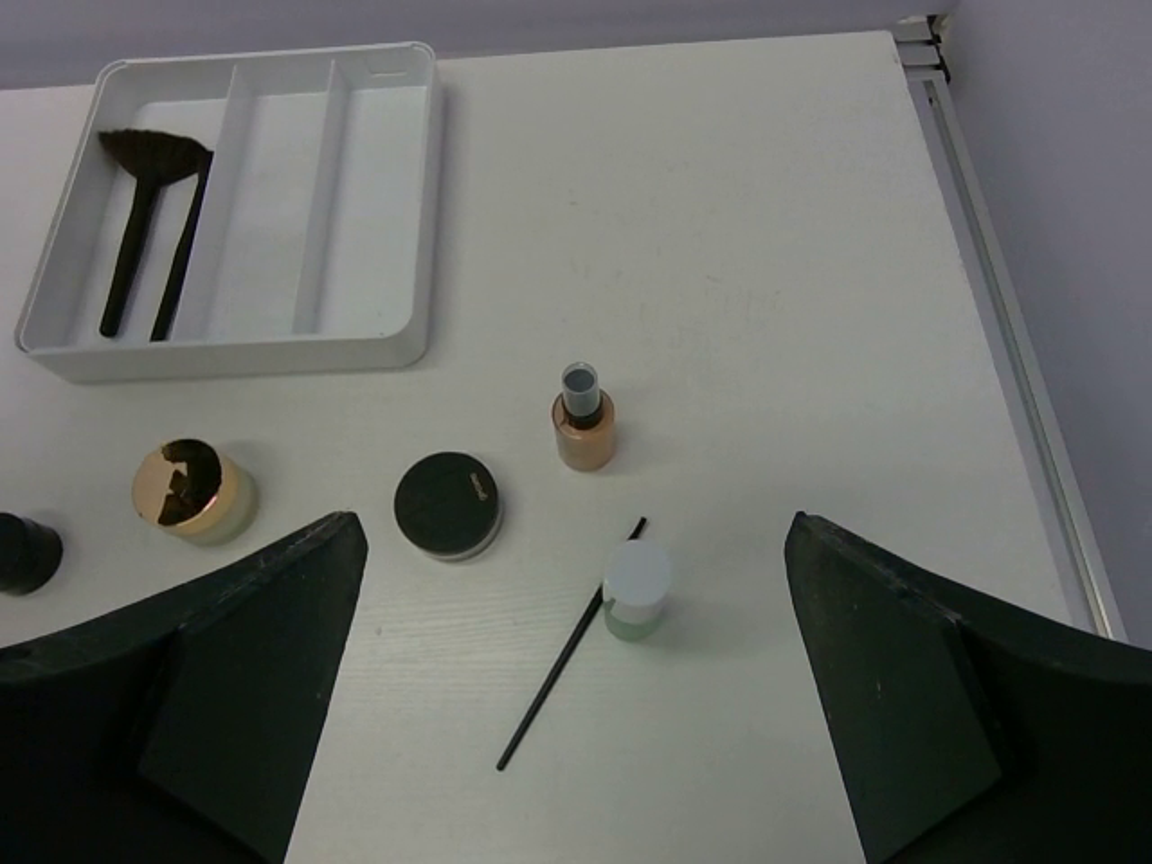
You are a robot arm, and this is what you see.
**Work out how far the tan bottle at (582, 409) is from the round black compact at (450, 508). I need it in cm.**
Estimated: 10.3 cm.

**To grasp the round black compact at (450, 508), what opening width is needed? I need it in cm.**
Approximately 6.2 cm.

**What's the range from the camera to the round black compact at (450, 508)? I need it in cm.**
I'd say 42.0 cm.

